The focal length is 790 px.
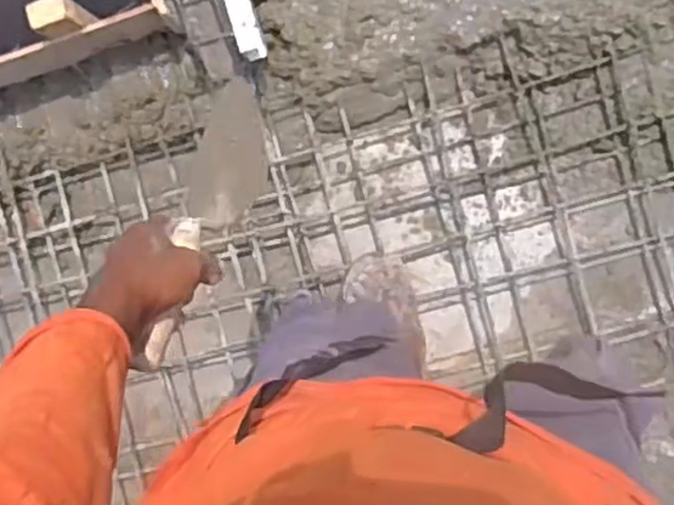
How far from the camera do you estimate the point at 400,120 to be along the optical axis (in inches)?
50.11

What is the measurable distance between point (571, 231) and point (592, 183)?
81 mm

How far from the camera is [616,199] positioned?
4.102 ft

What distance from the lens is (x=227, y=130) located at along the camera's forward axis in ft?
2.307

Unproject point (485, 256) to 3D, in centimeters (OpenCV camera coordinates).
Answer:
(23.9, 0.7, 127.2)

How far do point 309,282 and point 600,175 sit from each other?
0.494 meters

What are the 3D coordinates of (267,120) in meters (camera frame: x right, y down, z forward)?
(-0.111, -0.211, 1.272)

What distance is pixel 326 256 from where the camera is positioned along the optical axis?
4.244ft

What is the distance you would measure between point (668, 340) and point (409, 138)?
517 mm

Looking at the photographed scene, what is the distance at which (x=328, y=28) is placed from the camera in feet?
4.050

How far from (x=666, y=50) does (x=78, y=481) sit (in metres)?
1.111

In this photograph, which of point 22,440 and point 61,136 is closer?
point 22,440

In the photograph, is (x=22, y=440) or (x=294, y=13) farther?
(x=294, y=13)

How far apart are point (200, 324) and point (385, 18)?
0.572 meters

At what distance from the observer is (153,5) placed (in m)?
1.169

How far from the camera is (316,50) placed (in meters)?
1.225

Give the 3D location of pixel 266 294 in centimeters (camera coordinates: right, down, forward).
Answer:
(-11.5, 6.9, 128.7)

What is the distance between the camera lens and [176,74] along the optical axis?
127.8 centimetres

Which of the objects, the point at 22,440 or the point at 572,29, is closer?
the point at 22,440

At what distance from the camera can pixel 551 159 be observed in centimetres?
126.2

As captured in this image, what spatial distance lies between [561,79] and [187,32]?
0.587m
